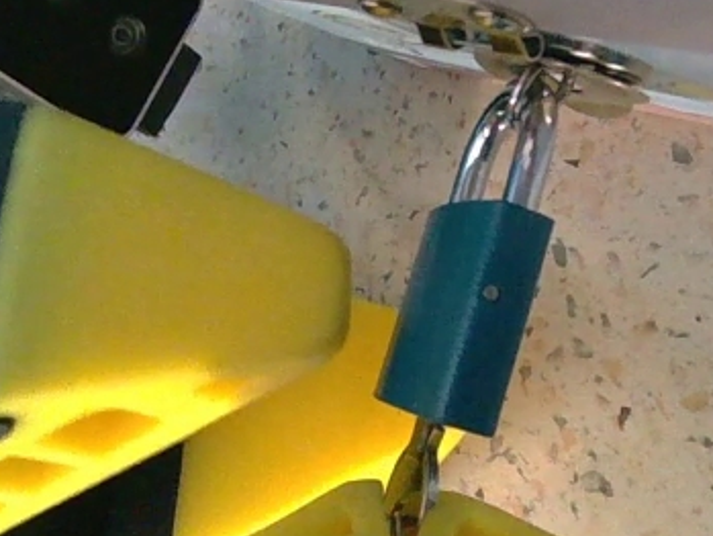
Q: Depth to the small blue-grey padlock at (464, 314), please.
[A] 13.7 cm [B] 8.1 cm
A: B
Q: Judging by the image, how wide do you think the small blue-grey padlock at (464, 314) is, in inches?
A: 0.5 in.
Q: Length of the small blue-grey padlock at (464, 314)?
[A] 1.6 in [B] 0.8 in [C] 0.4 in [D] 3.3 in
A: A
